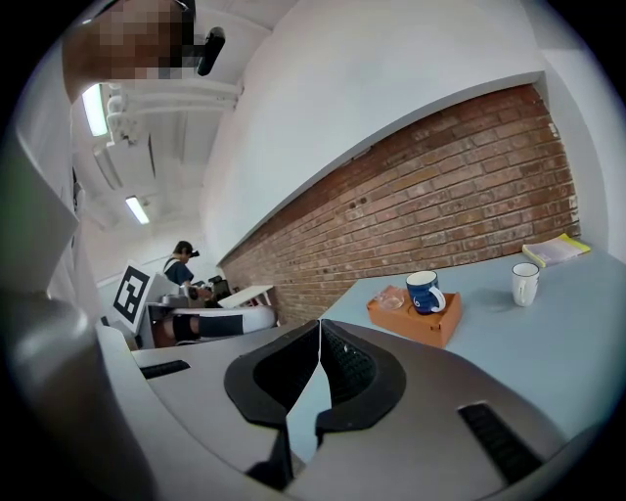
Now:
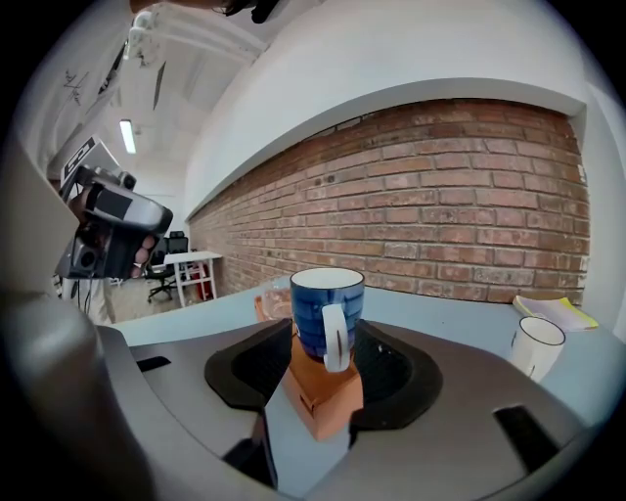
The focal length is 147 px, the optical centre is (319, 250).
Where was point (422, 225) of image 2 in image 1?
[443, 218]
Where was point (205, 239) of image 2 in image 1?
[247, 275]
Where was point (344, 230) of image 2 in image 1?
[387, 236]
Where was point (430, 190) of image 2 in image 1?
[442, 191]
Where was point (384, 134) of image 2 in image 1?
[395, 155]
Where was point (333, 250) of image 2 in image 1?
[382, 253]
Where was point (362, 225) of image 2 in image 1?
[400, 229]
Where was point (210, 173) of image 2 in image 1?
[238, 219]
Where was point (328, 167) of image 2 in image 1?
[357, 192]
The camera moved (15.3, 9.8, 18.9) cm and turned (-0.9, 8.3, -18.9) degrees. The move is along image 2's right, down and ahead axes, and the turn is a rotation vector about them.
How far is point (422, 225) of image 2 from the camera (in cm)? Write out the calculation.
Same point in image 1: (443, 218)
Lens distortion: too large to triangulate
Estimated depth ≈ 41.3 cm
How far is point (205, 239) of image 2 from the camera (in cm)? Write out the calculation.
Same point in image 1: (247, 275)
Lens distortion: too large to triangulate
Estimated depth ≈ 191.5 cm
